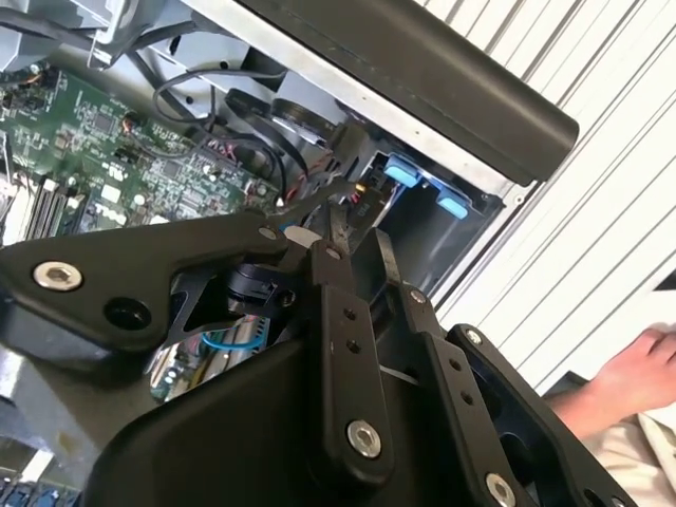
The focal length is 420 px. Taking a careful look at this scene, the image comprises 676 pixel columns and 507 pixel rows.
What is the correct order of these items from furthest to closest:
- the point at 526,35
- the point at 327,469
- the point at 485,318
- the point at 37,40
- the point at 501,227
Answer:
1. the point at 485,318
2. the point at 526,35
3. the point at 37,40
4. the point at 501,227
5. the point at 327,469

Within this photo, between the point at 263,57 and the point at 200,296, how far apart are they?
180 mm

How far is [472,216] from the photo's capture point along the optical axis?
0.729ft

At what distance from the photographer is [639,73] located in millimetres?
324

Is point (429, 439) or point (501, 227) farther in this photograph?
point (501, 227)

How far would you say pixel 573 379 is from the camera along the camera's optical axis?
62.3cm

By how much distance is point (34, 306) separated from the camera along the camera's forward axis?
61 mm

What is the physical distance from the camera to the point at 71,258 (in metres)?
0.072

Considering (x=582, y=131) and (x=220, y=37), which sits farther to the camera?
(x=582, y=131)

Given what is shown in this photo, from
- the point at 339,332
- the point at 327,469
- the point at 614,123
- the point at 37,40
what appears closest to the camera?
the point at 327,469

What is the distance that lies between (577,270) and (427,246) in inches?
9.07

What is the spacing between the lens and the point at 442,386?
86 millimetres

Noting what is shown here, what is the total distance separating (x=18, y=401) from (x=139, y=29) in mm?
201

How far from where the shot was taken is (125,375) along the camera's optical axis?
67mm

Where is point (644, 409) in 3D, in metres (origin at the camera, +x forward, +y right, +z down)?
(0.579, 0.432, 0.221)

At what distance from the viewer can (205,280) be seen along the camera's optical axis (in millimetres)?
95

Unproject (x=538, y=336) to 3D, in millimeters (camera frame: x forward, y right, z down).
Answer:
(449, 218, 91)

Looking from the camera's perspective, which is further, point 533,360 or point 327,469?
point 533,360

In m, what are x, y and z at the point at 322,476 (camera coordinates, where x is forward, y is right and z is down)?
(0.062, -0.002, 0.033)

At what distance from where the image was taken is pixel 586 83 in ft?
1.076

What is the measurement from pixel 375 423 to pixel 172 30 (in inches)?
8.83

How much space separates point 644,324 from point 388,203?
532 mm

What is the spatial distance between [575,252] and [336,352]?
39.7 centimetres
